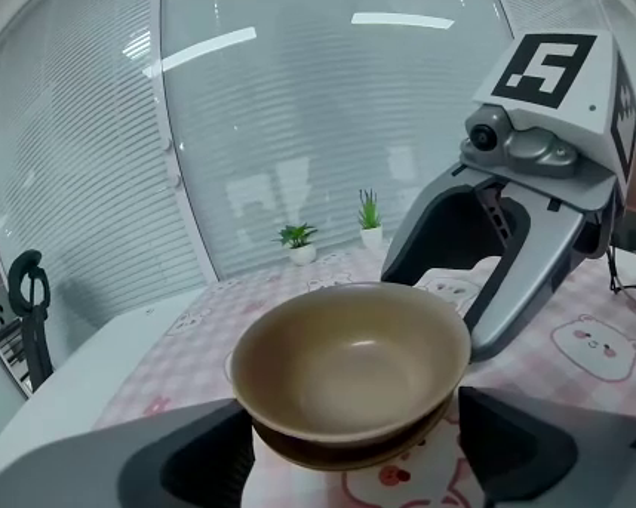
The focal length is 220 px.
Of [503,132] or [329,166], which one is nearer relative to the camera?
[503,132]

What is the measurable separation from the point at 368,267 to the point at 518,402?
35.5 cm

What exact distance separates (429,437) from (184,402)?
230mm

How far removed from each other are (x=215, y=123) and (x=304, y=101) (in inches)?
8.97

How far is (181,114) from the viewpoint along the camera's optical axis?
0.511 metres

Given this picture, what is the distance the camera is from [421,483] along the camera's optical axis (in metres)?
0.075

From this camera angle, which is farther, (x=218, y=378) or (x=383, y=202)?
(x=383, y=202)

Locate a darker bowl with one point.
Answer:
[356,455]

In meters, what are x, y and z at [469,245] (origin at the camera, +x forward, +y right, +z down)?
(0.157, 0.123, -0.010)

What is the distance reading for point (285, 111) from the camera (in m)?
0.525

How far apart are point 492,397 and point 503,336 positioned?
0.028m

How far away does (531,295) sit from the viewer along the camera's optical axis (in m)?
0.069

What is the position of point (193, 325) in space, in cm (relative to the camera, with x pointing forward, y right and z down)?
(36.7, -22.4, 12.0)

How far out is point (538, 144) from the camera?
0.076 meters

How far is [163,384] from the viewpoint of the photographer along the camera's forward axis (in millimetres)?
224

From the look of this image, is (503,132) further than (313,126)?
No

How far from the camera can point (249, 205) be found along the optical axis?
22.80 inches

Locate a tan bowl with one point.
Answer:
(349, 360)

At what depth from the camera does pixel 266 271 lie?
0.563 metres
